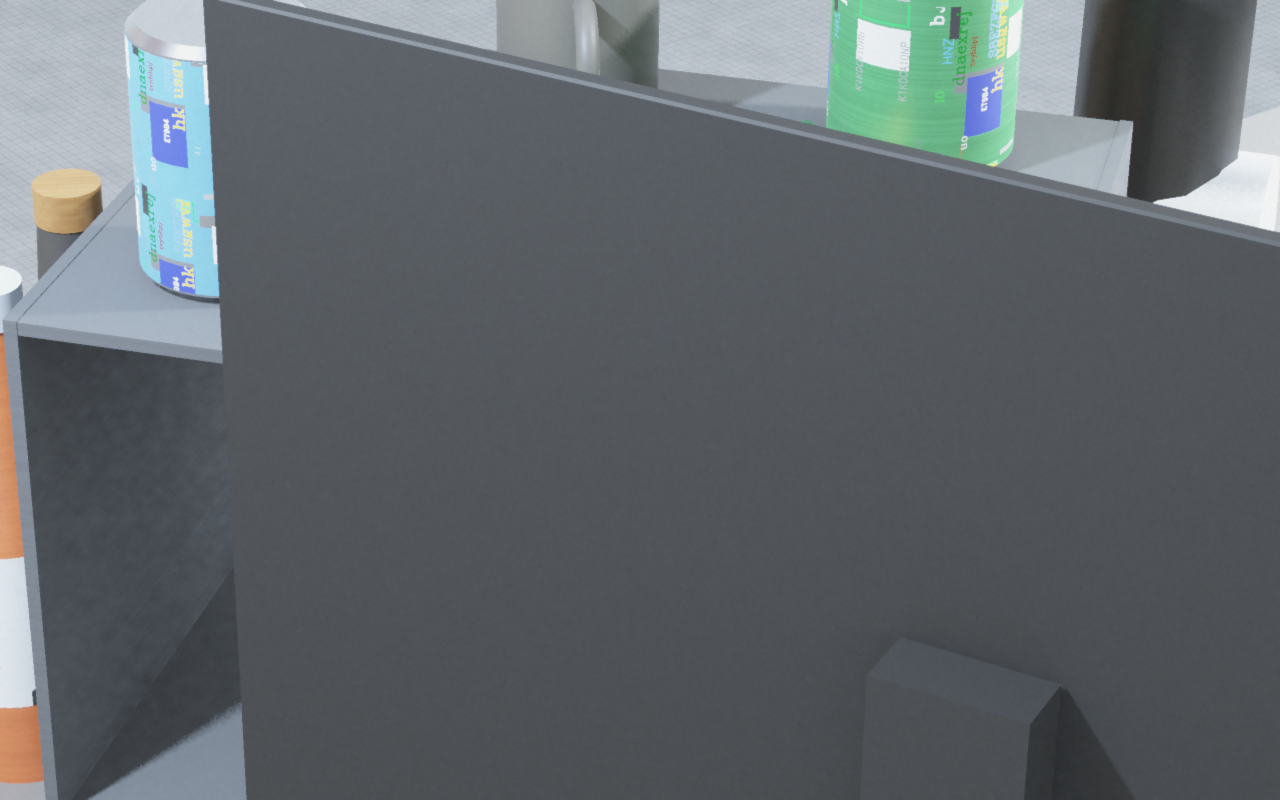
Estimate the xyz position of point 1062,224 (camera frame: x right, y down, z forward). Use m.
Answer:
(0.123, -0.051, 0.975)

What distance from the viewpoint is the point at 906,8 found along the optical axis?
139.9cm

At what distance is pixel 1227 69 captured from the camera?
1584 millimetres

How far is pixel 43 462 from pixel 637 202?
0.412m

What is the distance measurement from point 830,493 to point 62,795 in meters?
0.508

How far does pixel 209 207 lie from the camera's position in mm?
1315

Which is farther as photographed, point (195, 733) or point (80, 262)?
point (195, 733)

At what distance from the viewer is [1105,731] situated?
1.046m

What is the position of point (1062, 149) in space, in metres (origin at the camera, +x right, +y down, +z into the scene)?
(0.186, -0.110, 1.477)

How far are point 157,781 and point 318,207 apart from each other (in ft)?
1.418

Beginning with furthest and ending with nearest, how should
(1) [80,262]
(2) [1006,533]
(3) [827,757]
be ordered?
(1) [80,262] > (3) [827,757] > (2) [1006,533]

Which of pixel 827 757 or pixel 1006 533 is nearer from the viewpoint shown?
pixel 1006 533

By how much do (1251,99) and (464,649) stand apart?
3.020m

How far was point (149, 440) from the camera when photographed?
1483mm

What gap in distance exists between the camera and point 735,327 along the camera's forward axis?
1049 mm

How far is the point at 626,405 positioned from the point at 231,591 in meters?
0.556

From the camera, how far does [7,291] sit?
4.514ft

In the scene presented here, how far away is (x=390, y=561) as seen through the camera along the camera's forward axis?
3.817 ft

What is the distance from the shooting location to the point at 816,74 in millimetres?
4093

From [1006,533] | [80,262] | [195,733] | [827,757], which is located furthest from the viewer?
[195,733]

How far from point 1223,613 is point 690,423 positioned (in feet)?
0.595

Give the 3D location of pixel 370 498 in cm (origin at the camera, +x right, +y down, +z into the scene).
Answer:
(-9.3, 3.4, 115.5)
